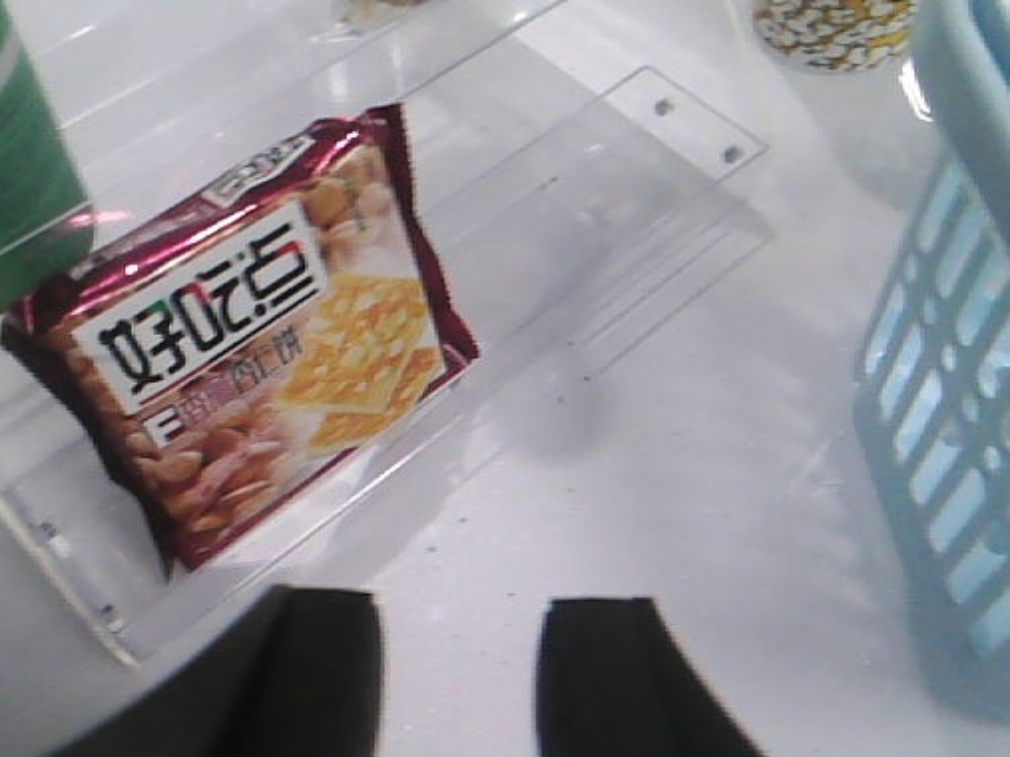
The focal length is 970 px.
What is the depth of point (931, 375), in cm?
33.4
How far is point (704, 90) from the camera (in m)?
0.521
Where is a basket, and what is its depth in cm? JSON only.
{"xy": [983, 367], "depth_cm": 29.6}
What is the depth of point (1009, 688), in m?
0.326
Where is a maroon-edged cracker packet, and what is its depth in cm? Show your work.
Position in the image: (269, 323)
Edge pixels: (96, 443), (413, 212)
Span in the image = √((413 − 96)² + (443 − 212)²) = 392 px
Real span ≈ 13.6 cm
Depth = focal length × real span / span in the image = 970 × 13.6 / 392 = 33.7 cm
